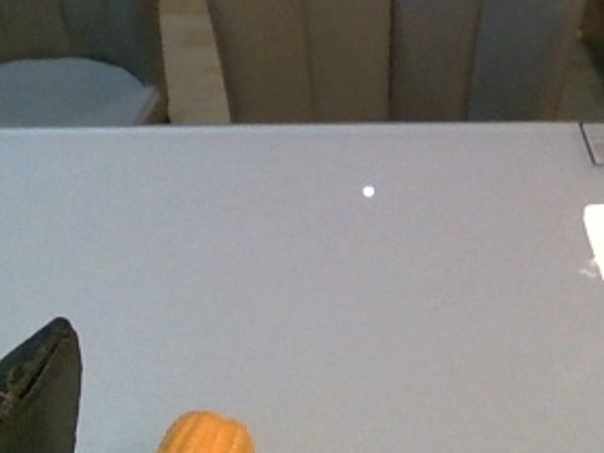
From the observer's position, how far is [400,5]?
3.333 ft

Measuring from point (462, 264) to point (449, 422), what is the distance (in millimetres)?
158

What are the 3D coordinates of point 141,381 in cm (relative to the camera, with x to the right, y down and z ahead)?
(-10.4, 10.1, 57.3)

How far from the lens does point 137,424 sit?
0.541 m

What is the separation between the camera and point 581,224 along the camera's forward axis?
69.2cm

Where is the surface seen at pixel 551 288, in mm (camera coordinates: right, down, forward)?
(188, 46, 632)

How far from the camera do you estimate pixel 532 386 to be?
556 millimetres

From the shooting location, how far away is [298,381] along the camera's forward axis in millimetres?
567

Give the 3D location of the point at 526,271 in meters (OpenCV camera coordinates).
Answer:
(0.174, 0.034, 0.648)

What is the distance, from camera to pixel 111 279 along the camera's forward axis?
665mm

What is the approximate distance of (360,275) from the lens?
25.81 inches

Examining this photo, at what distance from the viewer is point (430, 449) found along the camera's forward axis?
517 millimetres

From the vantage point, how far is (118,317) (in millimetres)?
628
